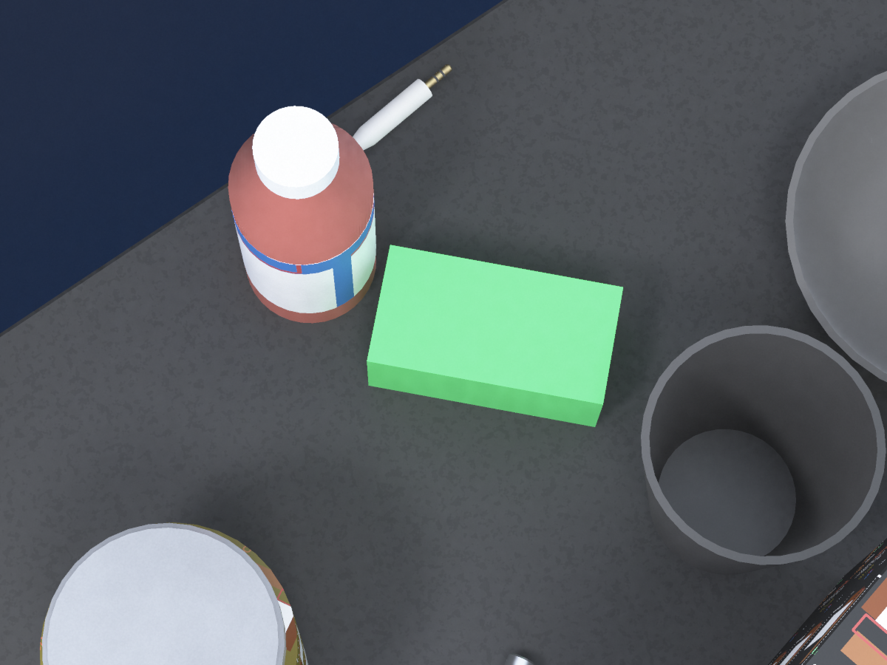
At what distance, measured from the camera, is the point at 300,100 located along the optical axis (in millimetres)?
1421

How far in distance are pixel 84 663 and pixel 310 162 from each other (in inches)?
7.41

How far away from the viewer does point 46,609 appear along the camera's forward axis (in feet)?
2.963

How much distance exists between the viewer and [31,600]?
0.904m

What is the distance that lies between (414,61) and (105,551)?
0.918 feet

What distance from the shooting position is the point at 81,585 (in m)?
0.781

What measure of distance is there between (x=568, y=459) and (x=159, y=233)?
7.47 inches

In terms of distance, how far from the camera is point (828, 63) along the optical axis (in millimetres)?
968

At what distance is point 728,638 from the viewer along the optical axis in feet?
2.967

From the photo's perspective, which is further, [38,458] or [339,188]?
[38,458]

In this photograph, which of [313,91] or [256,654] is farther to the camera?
[313,91]

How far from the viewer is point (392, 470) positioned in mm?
920

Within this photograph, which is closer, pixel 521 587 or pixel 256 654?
pixel 256 654

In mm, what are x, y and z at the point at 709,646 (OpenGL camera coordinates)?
(104, -122, -903)

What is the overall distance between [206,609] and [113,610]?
0.102ft

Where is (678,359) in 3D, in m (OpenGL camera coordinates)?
(0.084, -0.010, -0.829)

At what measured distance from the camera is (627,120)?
960 millimetres
